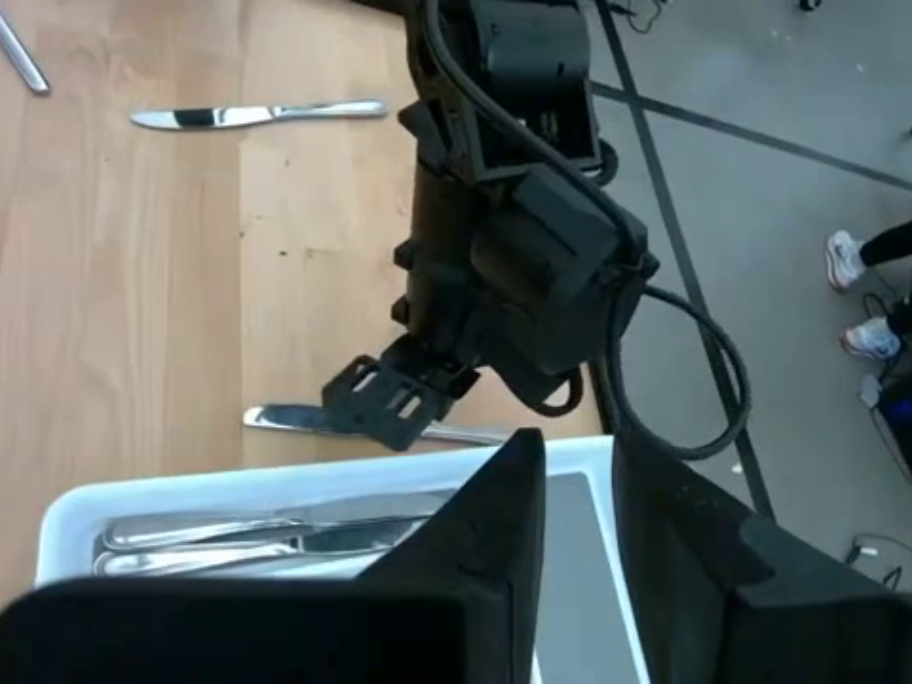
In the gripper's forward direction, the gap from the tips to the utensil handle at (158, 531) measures two hundred three millimetres.
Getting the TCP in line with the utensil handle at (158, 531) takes two hundred twenty-three millimetres left and one hundred seventy-one millimetres down.
